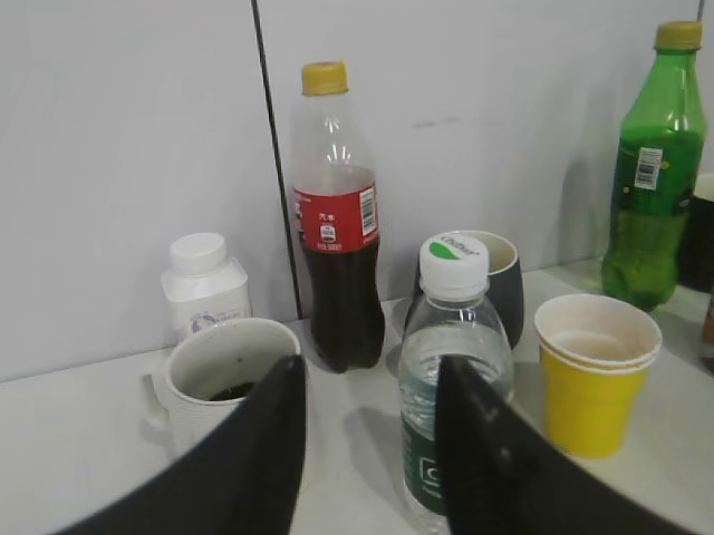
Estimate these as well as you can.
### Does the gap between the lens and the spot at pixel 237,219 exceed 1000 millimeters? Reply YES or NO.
NO

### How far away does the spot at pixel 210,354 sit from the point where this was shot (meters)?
0.367 meters or so.

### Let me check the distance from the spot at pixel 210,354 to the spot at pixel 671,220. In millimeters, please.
Close to 370 millimeters.

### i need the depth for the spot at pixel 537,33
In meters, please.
Estimated at 0.465 meters.

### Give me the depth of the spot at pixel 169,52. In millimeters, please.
I'd estimate 400 millimeters.

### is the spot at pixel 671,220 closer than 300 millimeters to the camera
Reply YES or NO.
NO

